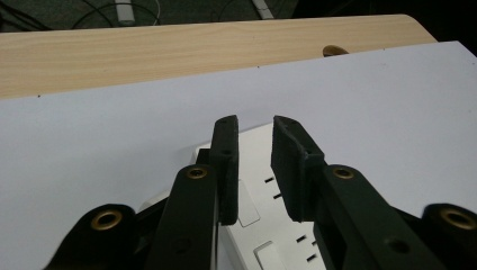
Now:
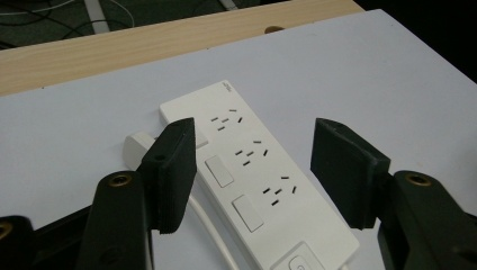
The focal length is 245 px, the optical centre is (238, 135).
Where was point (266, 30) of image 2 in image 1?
[324, 51]
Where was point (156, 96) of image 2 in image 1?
[188, 127]
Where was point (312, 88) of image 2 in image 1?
[385, 138]
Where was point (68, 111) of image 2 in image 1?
[65, 137]
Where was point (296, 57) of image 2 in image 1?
[365, 93]
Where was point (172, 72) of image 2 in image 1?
[211, 94]
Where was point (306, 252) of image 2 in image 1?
out of view
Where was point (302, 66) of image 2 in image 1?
[372, 106]
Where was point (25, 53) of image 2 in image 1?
[25, 41]
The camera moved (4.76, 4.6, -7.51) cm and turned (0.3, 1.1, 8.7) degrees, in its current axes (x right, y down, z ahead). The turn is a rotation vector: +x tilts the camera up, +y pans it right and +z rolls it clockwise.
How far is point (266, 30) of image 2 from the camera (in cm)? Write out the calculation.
In image 1: (324, 51)
Lens distortion: small
With the camera's turn undone = (324, 51) rotated by (-0.3, -1.1, -8.7) degrees = (305, 41)
Disparity in x = 305 - 266 = 39 px
Pixels from centre = 305 - 238 = 67 px
Depth = (focal length × move right - pixels from centre × move ahead) / disparity = (245 × 4.76 - 67 × (-7.51)) / 39 = (1166.2 - (-503.17)) / 39 = 1669.37 / 39 = 42.8 cm
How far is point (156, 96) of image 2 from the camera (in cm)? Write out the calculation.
In image 1: (188, 127)
Lens distortion: small
With the camera's turn undone = (188, 127) rotated by (-0.3, -1.1, -8.7) degrees = (183, 136)
Disparity in y = 136 - 96 = 40 px
Pixels from centre = 136 - 135 = 1 px
Depth = (focal length × move down - pixels from centre × move ahead) / disparity = (245 × 4.6 - 1 × (-7.51)) / 40 = (1127 - (-7.51)) / 40 = 1134.51 / 40 = 28.4 cm
